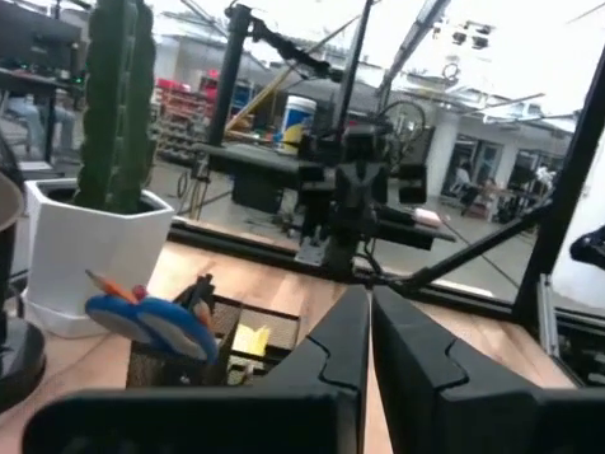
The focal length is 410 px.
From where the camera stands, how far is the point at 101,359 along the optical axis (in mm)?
380

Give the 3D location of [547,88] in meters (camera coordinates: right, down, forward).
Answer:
(2.437, -1.381, 3.916)

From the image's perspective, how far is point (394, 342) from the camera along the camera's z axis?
78mm

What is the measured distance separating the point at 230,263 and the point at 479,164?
3.984 meters

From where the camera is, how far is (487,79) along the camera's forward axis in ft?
13.173

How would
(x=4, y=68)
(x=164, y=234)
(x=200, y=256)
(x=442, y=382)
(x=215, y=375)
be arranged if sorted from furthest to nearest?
(x=4, y=68), (x=200, y=256), (x=164, y=234), (x=215, y=375), (x=442, y=382)

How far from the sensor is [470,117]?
164.07 inches

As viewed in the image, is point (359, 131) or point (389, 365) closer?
point (389, 365)

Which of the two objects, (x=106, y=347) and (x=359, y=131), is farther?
(x=359, y=131)

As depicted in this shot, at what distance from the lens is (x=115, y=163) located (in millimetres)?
423

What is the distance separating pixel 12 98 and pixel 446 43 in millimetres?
3950

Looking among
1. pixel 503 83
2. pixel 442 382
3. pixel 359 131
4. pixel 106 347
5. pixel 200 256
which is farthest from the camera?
pixel 503 83

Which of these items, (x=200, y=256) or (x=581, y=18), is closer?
(x=200, y=256)

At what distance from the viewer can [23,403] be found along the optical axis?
32.1cm

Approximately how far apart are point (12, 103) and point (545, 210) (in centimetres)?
419.5

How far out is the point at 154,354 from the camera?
264 millimetres

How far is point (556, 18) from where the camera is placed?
12.267ft

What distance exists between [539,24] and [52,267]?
464.2cm

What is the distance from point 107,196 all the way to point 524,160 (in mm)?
4361

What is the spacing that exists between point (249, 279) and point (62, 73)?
12.181 ft

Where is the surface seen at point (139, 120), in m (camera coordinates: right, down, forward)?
(-0.166, -0.109, 0.434)

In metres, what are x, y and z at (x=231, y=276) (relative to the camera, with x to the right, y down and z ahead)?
(-0.107, 0.076, 0.640)

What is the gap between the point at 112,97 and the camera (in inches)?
15.85
